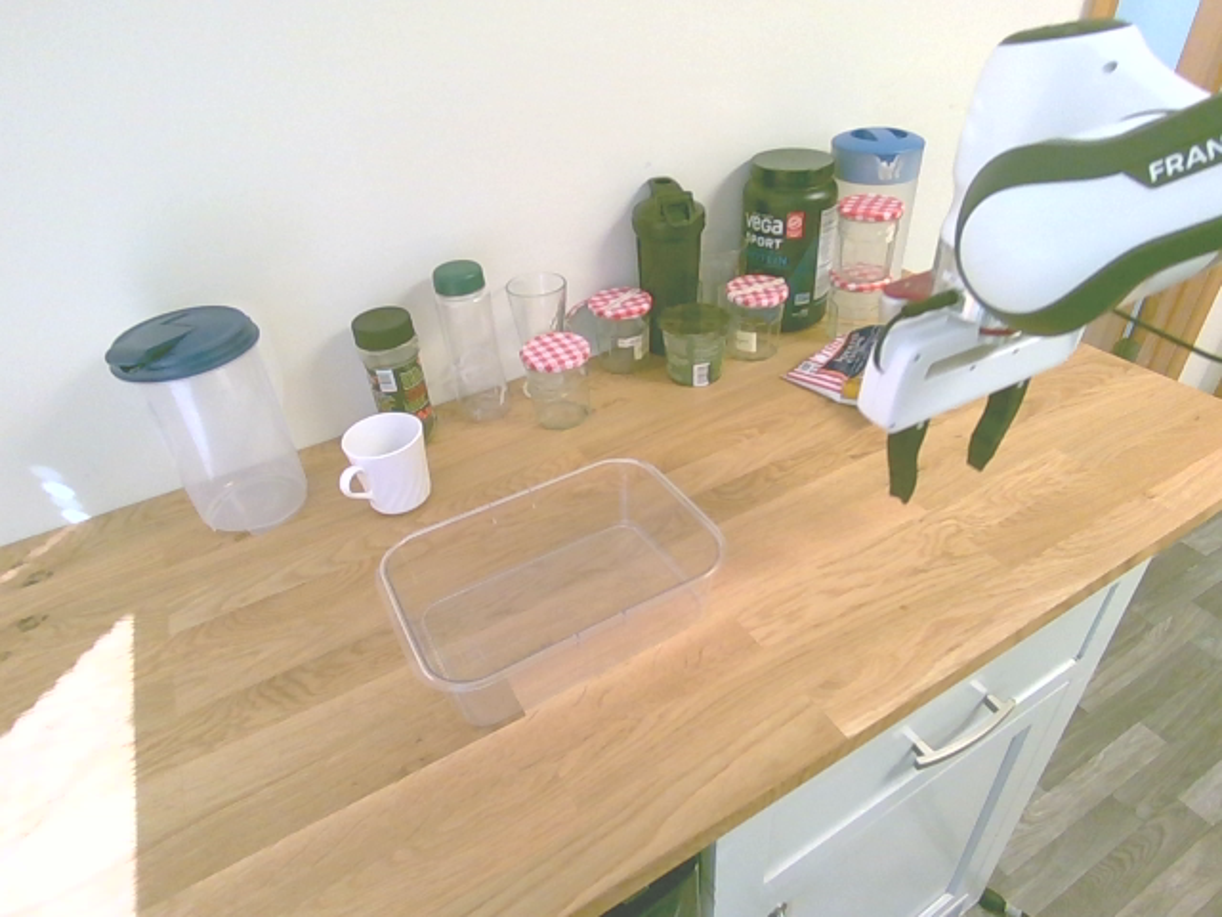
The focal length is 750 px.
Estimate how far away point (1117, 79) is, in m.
0.413
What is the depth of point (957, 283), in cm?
51.8
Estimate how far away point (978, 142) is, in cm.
46.9
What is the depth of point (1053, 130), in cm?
43.9
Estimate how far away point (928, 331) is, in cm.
51.9
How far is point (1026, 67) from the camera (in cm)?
43.3
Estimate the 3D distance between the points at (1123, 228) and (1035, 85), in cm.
14.3
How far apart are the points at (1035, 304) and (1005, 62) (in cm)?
16.7
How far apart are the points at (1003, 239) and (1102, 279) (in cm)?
4.9
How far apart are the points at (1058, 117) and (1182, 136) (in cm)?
13.7
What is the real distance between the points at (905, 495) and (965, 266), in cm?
26.5
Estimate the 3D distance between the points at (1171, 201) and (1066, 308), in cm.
6.4
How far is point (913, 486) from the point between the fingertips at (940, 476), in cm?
4.7
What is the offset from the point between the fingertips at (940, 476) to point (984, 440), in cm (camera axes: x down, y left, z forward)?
-3.1, -3.6, -0.5
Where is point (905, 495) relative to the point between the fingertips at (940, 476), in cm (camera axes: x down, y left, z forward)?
1.5, 3.9, -2.4
